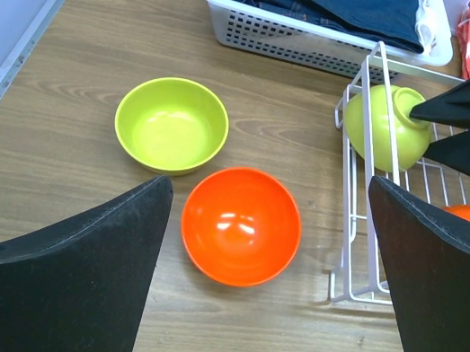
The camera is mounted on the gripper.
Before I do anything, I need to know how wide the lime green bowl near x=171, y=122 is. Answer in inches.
4.2 in
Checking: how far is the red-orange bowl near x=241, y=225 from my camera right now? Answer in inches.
14.1 in
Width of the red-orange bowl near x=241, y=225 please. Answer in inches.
4.4 in
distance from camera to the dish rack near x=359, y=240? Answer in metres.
0.412 m
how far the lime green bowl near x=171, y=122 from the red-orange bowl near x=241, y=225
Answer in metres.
0.145 m
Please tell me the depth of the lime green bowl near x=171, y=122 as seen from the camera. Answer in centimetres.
40.3 cm
